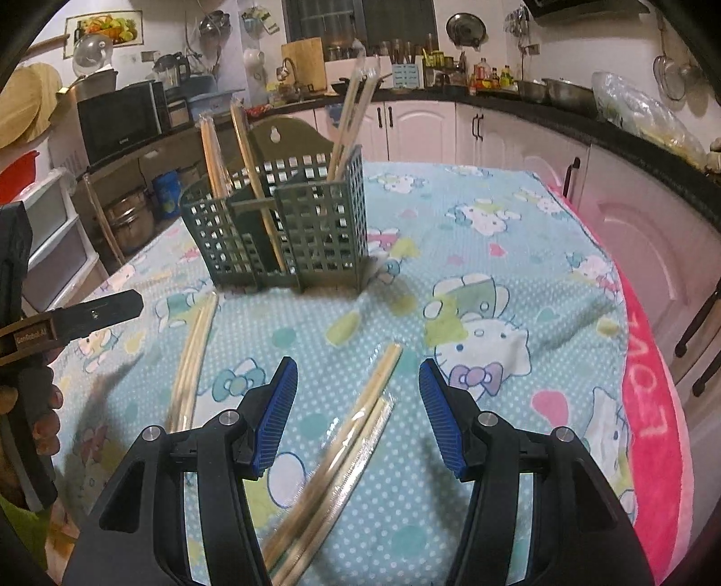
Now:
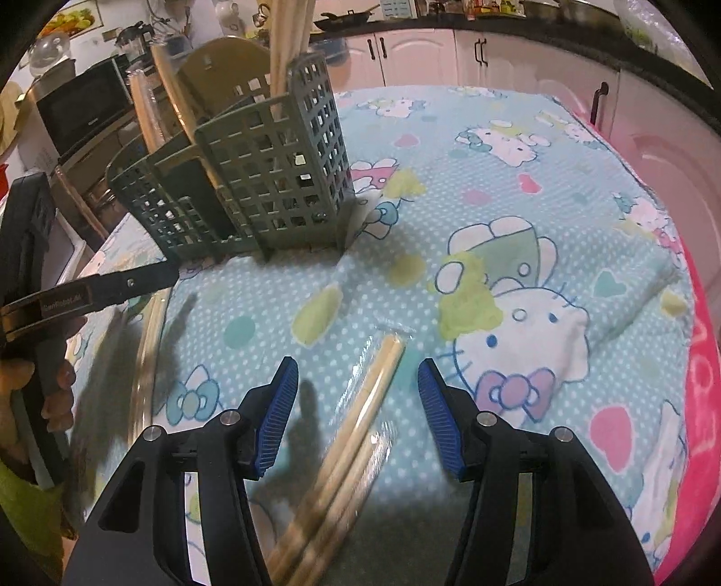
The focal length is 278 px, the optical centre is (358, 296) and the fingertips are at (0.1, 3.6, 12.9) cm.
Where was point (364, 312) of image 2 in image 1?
[375, 329]
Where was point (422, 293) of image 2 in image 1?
[415, 319]
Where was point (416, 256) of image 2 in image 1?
[411, 296]
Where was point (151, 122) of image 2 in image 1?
[217, 168]
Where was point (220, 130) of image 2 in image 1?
[292, 193]
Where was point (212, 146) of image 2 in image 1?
[283, 203]
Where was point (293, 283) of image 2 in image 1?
[325, 309]
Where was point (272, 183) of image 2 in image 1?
[320, 237]
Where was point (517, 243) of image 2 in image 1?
[480, 289]
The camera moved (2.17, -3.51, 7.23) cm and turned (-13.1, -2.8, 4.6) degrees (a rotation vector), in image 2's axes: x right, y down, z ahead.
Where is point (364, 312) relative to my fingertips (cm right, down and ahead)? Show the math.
In image 1: (375, 329)
Lens distortion: small
Without the rotation = (375, 329) rotated by (13.1, 2.8, -4.6) degrees = (389, 263)
Parallax in y = 263 - 312 = -49 px
Pixels from centre = 263 - 296 = -33 px
Depth = (focal length * move down - pixels from centre * move ahead) / parallax = (278 * (-3.51) - (-33) * 7.23) / (-49) = (-975.78 - (-238.59)) / (-49) = -737.19 / (-49) = 15.0 cm
Right of the camera = (x - centre x) * depth / focal length = (364 - 358) * 15.0 / 278 = 0.3 cm
Down from the camera = (y - centre y) * depth / focal length = (312 - 296) * 15.0 / 278 = 0.9 cm
From the fingertips = (right, down, depth) - fingertips = (0.3, 0.9, 15.0) - (0.1, 3.6, 12.9) = (0.2, -2.7, 2.1) cm
If I closed now, would that point be between the fingertips? no
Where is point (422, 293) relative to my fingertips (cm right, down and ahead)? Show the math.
In image 1: (415, 319)
Lens distortion: small
Without the rotation = (415, 319) rotated by (13.1, 2.8, -4.6) degrees = (429, 250)
Parallax in y = 250 - 293 = -43 px
Pixels from centre = 250 - 296 = -46 px
Depth = (focal length * move down - pixels from centre * move ahead) / parallax = (278 * (-3.51) - (-46) * 7.23) / (-43) = (-975.78 - (-332.58)) / (-43) = -643.2 / (-43) = 15.0 cm
Right of the camera ~ 3.6 cm
Down from the camera ~ -0.2 cm
From the fingertips = (right, down, depth) - fingertips = (3.6, -0.2, 15.0) - (0.1, 3.6, 12.9) = (3.5, -3.8, 2.1) cm
If I closed now, would that point be between the fingertips? no
